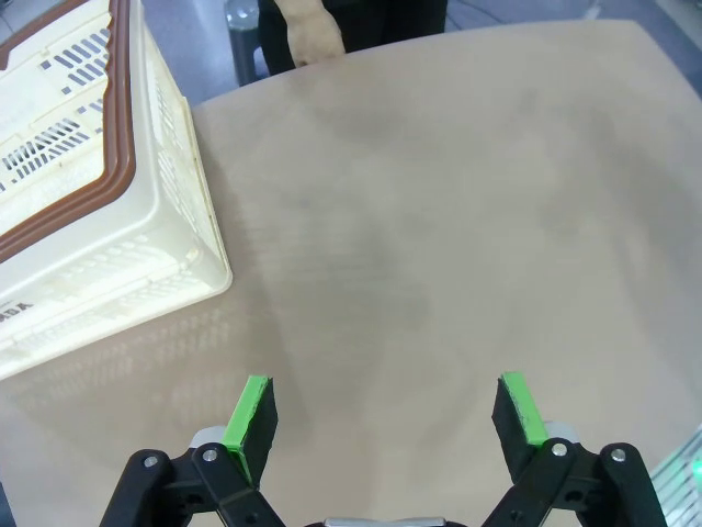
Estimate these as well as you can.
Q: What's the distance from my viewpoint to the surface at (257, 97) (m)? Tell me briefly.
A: Measured from the camera, the surface at (257, 97) is 0.430m away.
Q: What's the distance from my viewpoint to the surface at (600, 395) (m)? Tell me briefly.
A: Measured from the camera, the surface at (600, 395) is 0.329m away.
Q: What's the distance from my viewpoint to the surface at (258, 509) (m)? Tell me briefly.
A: Measured from the camera, the surface at (258, 509) is 0.075m away.
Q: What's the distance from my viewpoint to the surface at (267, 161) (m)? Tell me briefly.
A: Measured from the camera, the surface at (267, 161) is 0.403m away.
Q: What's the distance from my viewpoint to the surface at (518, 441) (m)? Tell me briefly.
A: Measured from the camera, the surface at (518, 441) is 0.101m away.
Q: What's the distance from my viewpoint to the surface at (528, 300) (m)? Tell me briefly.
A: Measured from the camera, the surface at (528, 300) is 0.358m away.
